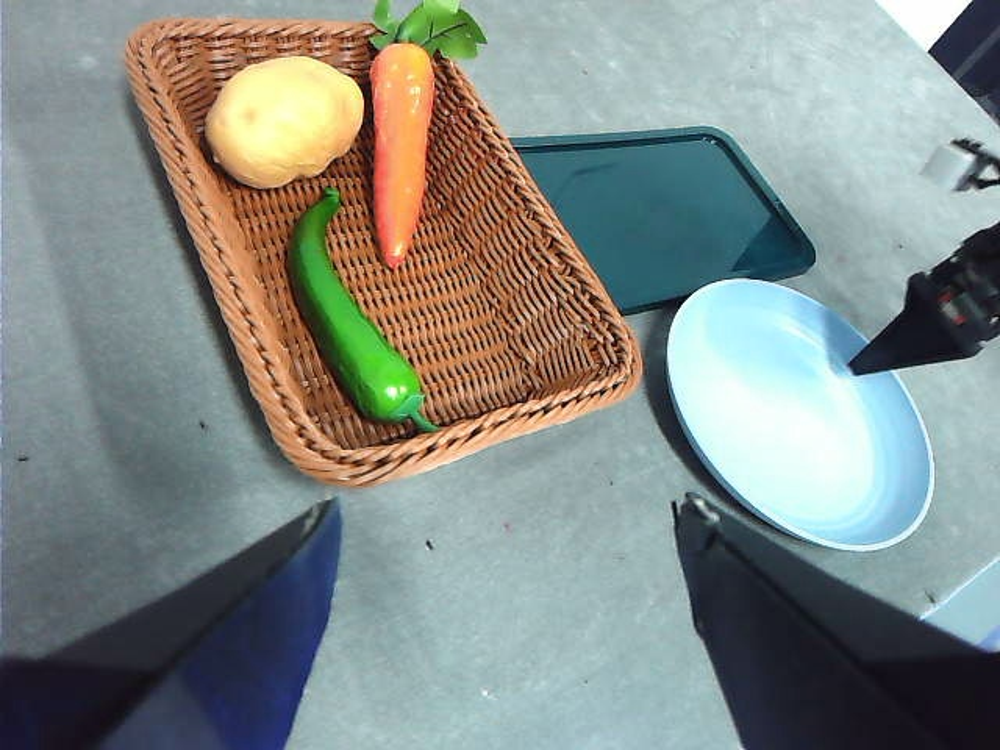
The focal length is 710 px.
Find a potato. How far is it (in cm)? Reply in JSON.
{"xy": [285, 121], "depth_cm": 38.7}
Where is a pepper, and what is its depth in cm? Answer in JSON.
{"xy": [347, 316], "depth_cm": 35.6}
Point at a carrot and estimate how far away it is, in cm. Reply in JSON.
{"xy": [402, 133], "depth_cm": 42.1}
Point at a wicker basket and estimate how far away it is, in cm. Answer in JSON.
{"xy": [602, 336], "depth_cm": 38.8}
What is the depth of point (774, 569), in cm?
9.9
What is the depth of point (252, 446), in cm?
34.7
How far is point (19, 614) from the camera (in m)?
0.280
